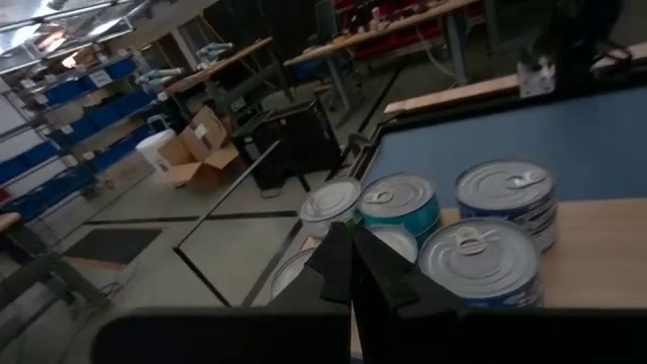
Operator: Looking at this photo, what's the depth of the spot at pixel (x=58, y=174)?
Robot: 4.21 m.
Operator: Let me know the depth of the spot at pixel (x=99, y=112).
Robot: 4.35 m.
Operator: depth of the spot at pixel (x=258, y=210)
Robot: 2.55 m.
Operator: What distance separates the spot at pixel (x=299, y=288) from the camera?
Robot: 0.06 m.
Operator: How far would I have to move to get from the spot at pixel (x=99, y=112) to the spot at pixel (x=249, y=150) in a straight line?
Robot: 3.01 m.
Operator: Tell me the distance between the camera and the spot at pixel (x=249, y=150).
Robot: 2.68 m.
